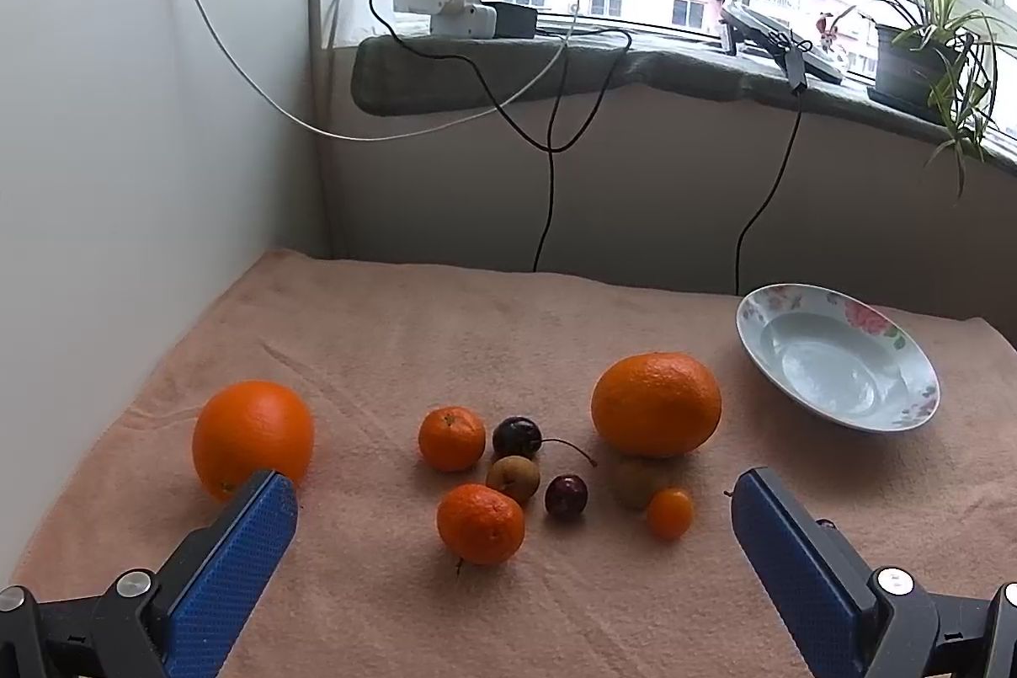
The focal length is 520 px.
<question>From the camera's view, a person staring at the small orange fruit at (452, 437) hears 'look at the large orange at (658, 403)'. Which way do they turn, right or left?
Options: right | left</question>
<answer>right</answer>
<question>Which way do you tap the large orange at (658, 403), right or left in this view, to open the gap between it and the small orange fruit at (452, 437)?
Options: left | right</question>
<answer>right</answer>
